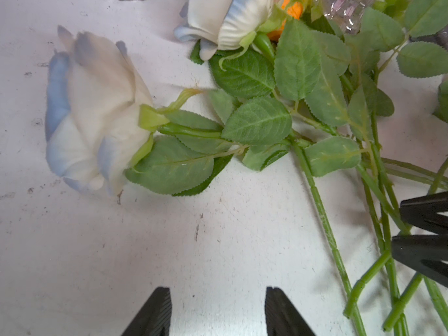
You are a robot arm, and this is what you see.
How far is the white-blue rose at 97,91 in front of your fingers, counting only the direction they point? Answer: Estimated 1.5 in.
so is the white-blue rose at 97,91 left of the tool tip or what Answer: yes
